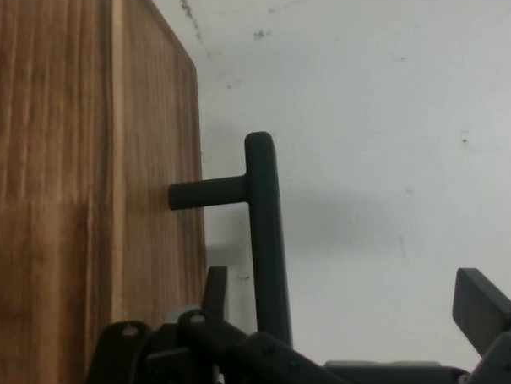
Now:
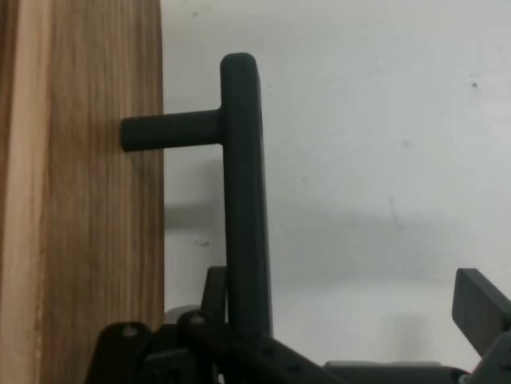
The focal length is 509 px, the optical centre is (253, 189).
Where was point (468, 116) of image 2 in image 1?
[459, 166]
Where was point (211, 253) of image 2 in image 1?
[250, 286]
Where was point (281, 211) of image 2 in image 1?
[307, 249]
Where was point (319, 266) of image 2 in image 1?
[341, 295]
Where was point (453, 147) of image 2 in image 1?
[448, 193]
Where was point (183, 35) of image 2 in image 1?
[220, 104]
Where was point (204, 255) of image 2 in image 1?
[246, 287]
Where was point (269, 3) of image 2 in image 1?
[290, 76]
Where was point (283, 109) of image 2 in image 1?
[305, 164]
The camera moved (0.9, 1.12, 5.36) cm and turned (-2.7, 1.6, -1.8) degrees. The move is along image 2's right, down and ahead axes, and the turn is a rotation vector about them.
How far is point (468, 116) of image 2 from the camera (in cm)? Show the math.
Match in image 1: (459, 166)
Lens distortion: small
Without the rotation = (459, 166) rotated by (2.7, -1.6, 1.8) degrees = (444, 148)
Parallax in y = 148 - 116 = 32 px
Pixels from centre = 148 - 189 = -41 px
Depth = (focal length × move down - pixels from centre × move ahead) / parallax = (509 × 1.12 - (-41) × 5.36) / 32 = (570.08 - (-219.76)) / 32 = 789.84 / 32 = 24.7 cm
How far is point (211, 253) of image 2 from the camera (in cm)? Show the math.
Match in image 1: (250, 286)
Lens distortion: small
Without the rotation = (250, 286) rotated by (2.7, -1.6, 1.8) degrees = (233, 261)
Parallax in x = 233 - 211 = 22 px
Pixels from centre = 233 - 253 = -20 px
Depth = (focal length × move right - pixels from centre × move ahead) / parallax = (509 × 0.9 - (-20) × 5.36) / 22 = (458.1 - (-107.2)) / 22 = 565.3 / 22 = 25.7 cm
